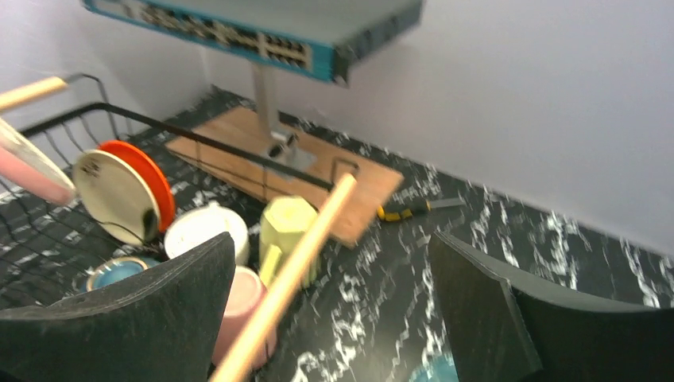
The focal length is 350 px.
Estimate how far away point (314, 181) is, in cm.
45.3
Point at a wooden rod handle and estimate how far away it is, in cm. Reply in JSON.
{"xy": [335, 203], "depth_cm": 35.2}
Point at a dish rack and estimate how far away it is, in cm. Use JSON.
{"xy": [57, 244], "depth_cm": 51.1}
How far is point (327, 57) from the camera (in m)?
0.362
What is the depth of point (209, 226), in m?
0.467
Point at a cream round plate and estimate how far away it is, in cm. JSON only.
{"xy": [115, 194], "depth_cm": 48.8}
